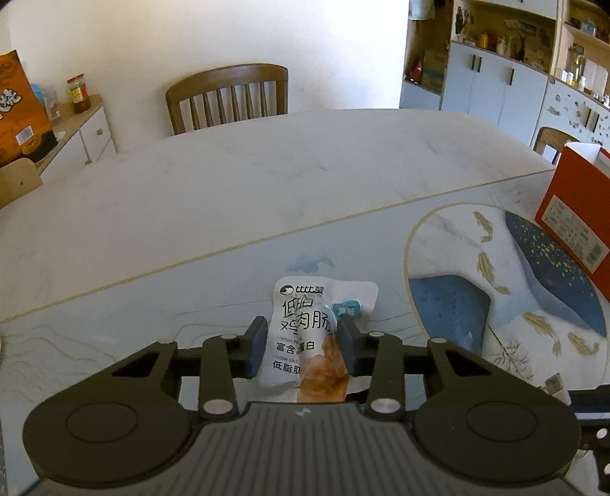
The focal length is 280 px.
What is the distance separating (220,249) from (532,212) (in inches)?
14.77

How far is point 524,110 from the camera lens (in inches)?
55.37

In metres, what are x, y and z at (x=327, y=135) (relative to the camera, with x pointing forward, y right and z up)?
(0.398, 0.037, 0.177)

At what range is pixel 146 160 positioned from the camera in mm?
357

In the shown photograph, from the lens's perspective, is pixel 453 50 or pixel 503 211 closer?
pixel 503 211

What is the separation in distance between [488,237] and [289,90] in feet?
3.358

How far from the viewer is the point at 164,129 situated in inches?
36.17

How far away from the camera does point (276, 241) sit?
0.237m

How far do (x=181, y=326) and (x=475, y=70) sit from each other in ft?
8.560

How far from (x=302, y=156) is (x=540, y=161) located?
0.506m

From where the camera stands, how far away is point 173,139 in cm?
40.8

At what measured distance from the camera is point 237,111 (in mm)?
950

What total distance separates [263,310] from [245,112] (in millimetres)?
985

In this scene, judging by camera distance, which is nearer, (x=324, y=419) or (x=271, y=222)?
(x=324, y=419)

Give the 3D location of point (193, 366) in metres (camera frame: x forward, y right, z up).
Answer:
(0.090, -0.038, -0.039)

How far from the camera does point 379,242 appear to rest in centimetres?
23.7

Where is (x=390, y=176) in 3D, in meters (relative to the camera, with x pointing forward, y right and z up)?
(0.317, 0.104, 0.092)

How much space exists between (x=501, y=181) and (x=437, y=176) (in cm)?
11.9

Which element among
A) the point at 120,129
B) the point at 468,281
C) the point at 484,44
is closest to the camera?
the point at 468,281

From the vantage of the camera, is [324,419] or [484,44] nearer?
[324,419]

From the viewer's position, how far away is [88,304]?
0.612ft

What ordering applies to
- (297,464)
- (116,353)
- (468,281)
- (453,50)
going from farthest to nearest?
(453,50), (468,281), (116,353), (297,464)

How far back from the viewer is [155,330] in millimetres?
175
